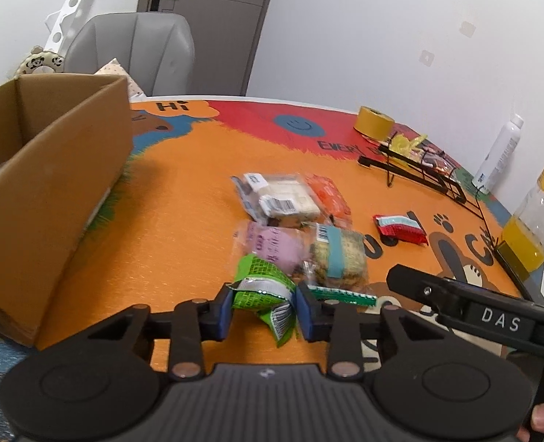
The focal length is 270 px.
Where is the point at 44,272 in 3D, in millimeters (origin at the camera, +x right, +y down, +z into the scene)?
(-126, 28, 110)

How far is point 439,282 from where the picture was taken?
0.395 ft

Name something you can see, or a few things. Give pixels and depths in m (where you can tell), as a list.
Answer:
- blue band [338,255]
- green snack packet [264,291]: 0.136 m

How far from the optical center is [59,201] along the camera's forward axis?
123mm

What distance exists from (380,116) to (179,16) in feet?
2.61

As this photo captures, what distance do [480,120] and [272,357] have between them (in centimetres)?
85.2

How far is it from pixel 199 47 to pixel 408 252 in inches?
72.82

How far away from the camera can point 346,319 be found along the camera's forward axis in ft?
0.29

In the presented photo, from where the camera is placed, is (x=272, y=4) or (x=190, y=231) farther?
(x=272, y=4)

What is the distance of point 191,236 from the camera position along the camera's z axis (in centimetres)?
20.9

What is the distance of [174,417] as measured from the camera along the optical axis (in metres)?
0.04

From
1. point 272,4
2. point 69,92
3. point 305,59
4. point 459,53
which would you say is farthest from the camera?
point 272,4

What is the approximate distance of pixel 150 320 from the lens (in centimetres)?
8.8

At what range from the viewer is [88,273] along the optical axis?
157 mm

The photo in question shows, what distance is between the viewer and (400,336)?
7.3 cm

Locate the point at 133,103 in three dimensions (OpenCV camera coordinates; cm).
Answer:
(-22.9, -19.8, 38.3)

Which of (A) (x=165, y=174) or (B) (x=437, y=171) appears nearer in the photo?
(A) (x=165, y=174)

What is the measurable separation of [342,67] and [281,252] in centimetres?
116.3
